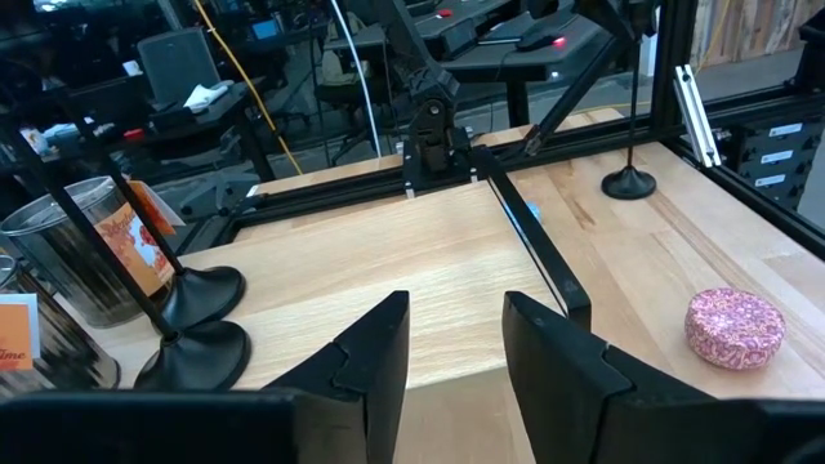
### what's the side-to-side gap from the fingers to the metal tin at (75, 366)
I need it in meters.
0.20 meters to the left.

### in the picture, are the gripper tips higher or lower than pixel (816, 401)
Higher.

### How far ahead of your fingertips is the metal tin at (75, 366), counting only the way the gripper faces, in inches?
4 inches.

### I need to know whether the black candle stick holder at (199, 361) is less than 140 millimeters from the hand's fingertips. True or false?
False.

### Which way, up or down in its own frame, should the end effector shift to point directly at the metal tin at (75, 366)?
Down.

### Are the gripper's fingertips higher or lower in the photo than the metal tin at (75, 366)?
Higher.

